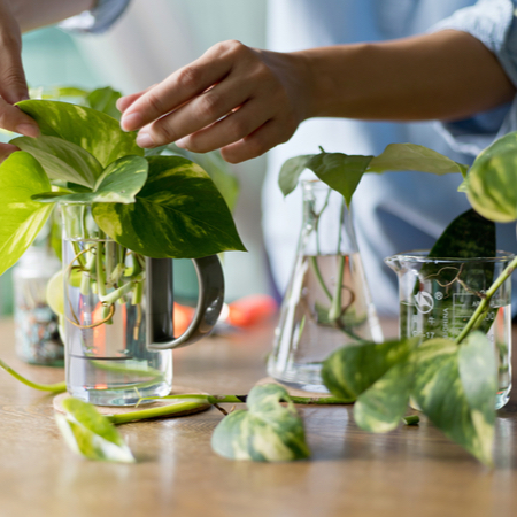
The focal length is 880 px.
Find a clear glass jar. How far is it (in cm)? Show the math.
Location: (123, 314)
Opposite edges: (89, 206), (144, 396)
Span in pixels = sqrt((144 - 89)^2 + (396 - 206)^2) = 198 px
True span ≈ 12.6 cm
Depth = focal length * true span / span in pixels = 880 * 12.6 / 198 = 56.0 cm
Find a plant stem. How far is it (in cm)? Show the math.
Location: (246, 396)
Opposite edges: (140, 399), (354, 401)
Span in pixels = sqrt((354 - 140)^2 + (401 - 399)^2) = 214 px
True span ≈ 13.7 cm
Depth = focal length * true span / span in pixels = 880 * 13.7 / 214 = 56.3 cm
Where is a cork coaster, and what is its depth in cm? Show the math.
Location: (146, 406)
Opposite edges: (54, 407), (209, 403)
Span in pixels = sqrt((209 - 54)^2 + (407 - 403)^2) = 155 px
True span ≈ 10.2 cm
Depth = focal length * true span / span in pixels = 880 * 10.2 / 155 = 57.9 cm
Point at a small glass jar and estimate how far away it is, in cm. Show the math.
Location: (36, 309)
Opposite edges: (32, 246), (41, 364)
Span in pixels = sqrt((41 - 32)^2 + (364 - 246)^2) = 118 px
True span ≈ 9.7 cm
Depth = focal length * true span / span in pixels = 880 * 9.7 / 118 = 72.3 cm
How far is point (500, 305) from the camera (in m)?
0.54
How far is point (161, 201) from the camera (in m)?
0.53
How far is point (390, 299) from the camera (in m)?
1.04
